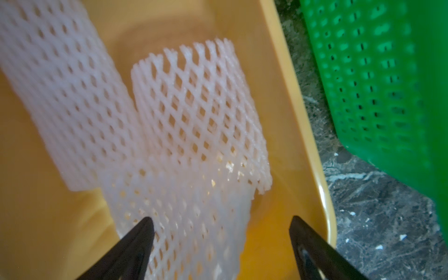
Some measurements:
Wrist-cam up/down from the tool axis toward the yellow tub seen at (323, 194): Up
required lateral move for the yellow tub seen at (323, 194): Right
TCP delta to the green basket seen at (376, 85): Right: 0.080m, up: 0.073m, forward: 0.020m
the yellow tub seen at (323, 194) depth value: 0.080m
